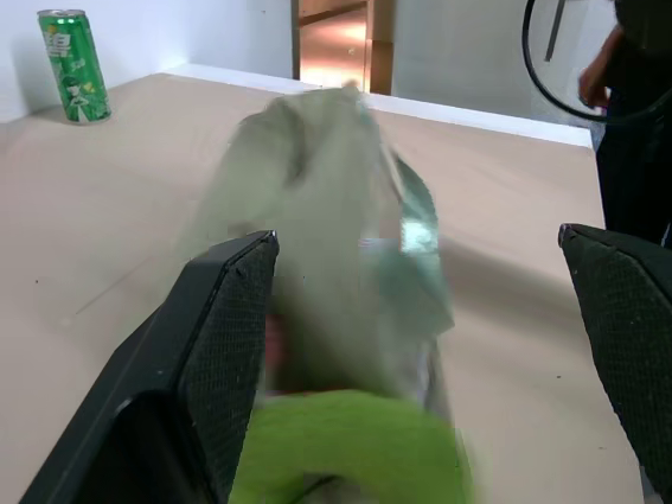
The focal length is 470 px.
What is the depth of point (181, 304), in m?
0.07
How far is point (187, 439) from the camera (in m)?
0.06
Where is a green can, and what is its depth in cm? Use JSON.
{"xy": [74, 65], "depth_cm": 58.5}
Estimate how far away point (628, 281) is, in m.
0.08
